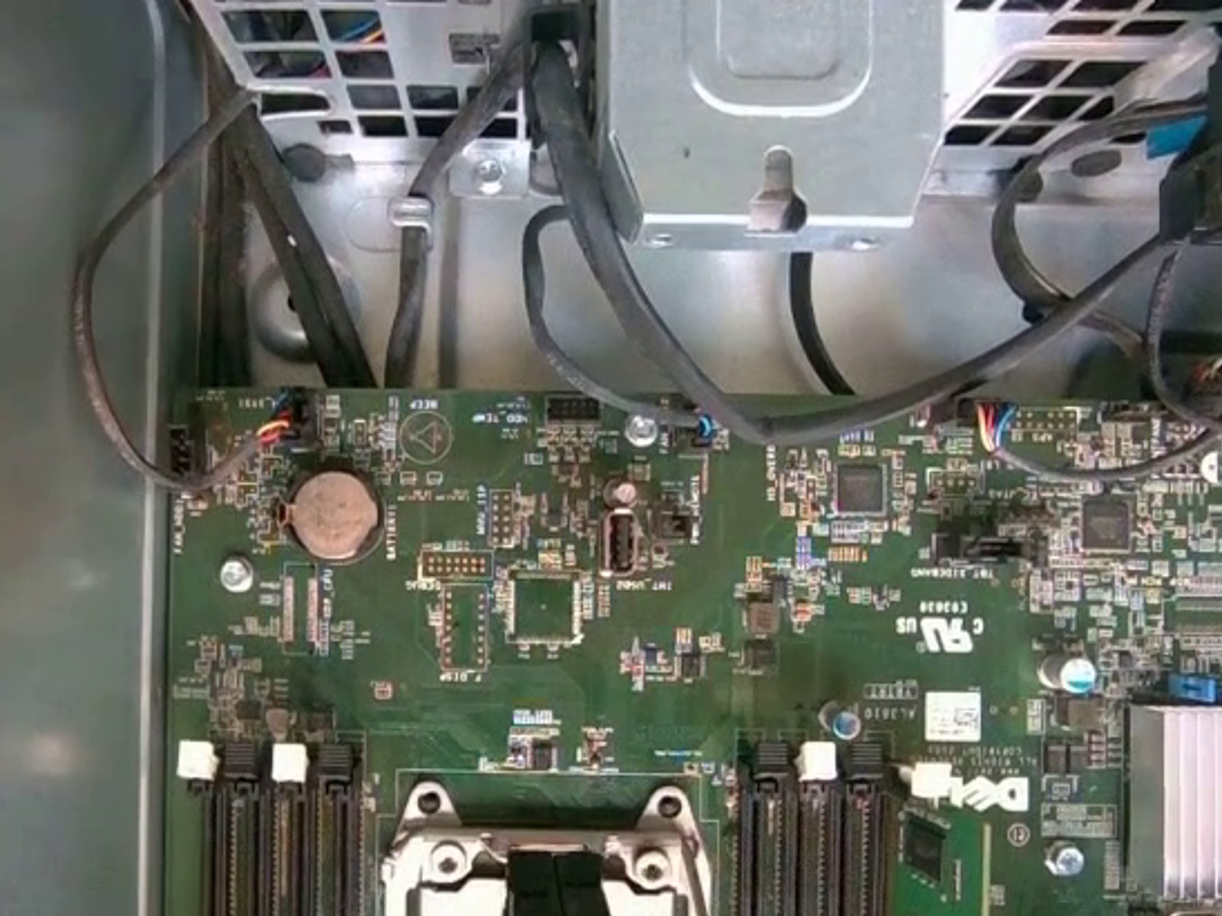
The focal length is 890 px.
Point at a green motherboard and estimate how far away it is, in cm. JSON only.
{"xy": [548, 608], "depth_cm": 20.8}
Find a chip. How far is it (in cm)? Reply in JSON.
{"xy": [856, 479], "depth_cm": 20.7}
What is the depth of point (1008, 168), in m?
0.224
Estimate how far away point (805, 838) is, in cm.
20.4
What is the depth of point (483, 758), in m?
0.207
